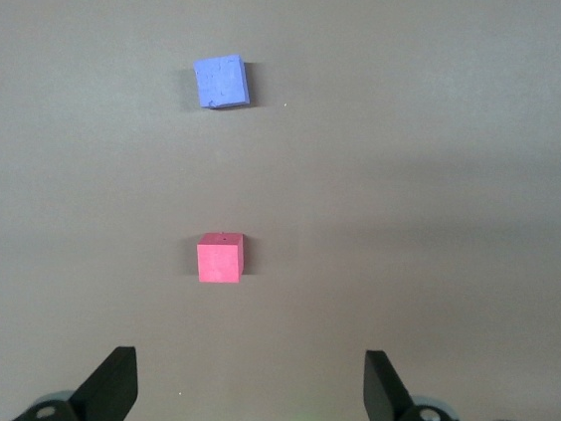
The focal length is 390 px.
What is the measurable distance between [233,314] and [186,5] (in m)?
0.473

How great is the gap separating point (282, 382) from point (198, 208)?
34.1 cm

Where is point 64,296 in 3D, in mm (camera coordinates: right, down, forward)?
(-369, 146, 643)

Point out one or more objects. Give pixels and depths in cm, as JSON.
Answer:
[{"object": "purple-blue cube", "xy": [222, 82], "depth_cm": 50.9}, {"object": "pinkish-red cube", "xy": [222, 258], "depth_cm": 56.2}]

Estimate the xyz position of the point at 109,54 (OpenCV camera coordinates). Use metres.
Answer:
(-0.247, -0.225, 0.560)

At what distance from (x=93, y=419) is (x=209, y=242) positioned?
0.463 m

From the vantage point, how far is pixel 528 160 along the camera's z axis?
57.9 centimetres

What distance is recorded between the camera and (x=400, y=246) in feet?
2.005

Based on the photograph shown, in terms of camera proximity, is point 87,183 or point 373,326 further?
point 373,326

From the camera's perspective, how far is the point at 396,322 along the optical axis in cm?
63.9

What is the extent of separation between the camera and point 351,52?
1.812ft

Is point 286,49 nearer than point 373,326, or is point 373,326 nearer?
point 286,49

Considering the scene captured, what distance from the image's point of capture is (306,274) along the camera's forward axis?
24.59 inches

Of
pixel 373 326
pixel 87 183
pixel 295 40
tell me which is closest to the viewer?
pixel 295 40

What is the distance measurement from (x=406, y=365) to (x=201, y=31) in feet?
2.052

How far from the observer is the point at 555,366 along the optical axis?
2.132ft

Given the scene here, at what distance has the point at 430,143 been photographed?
0.577 metres

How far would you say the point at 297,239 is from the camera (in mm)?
612
